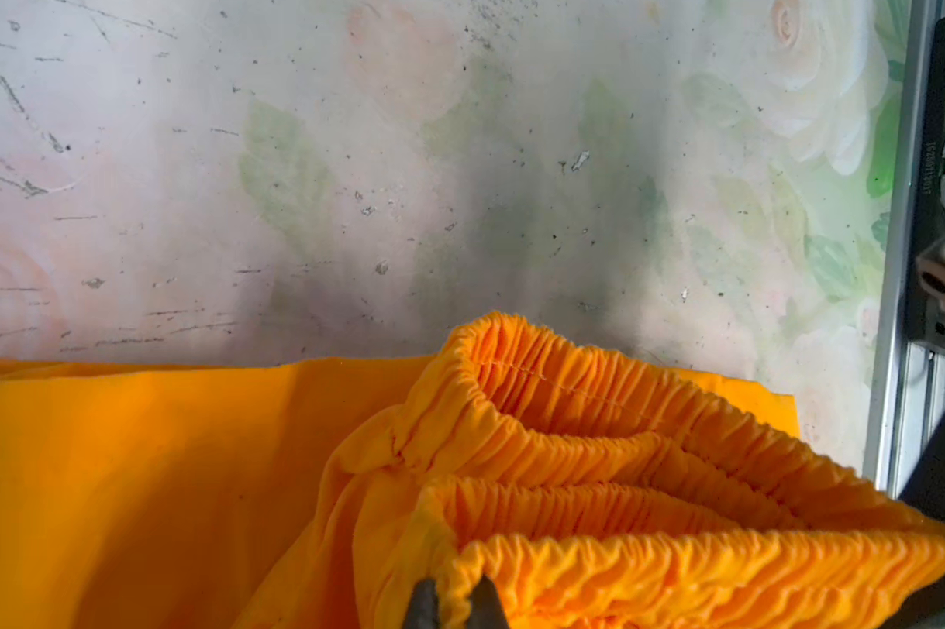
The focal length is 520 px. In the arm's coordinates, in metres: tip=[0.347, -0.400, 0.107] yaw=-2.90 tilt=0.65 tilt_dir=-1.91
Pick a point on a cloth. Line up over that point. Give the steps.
Cloth: at (152, 541)
Where the gripper would land: (342, 466)
Offset right in the image ≈ -0.054 m
Offset up in the image ≈ -0.007 m
Image right, in the arm's axes = (cos(yaw), sin(yaw)) = (cos(-2.90), sin(-2.90)) = (-0.971, -0.239)
Image up, in the arm's axes = (-sin(yaw), cos(yaw)) = (0.239, -0.971)
Move = offset right × image right + offset up × image up = -0.054 × (-0.971, -0.239) + (-0.007) × (0.239, -0.971) = (0.051, 0.020) m
New position = tip + move = (0.347, -0.400) + (0.051, 0.020) = (0.398, -0.380) m
Distance to move = √(0.051² + 0.020²) = 0.055 m
Lined up already (within 0.02 m)? 0.055 ≥ 0.02, so no
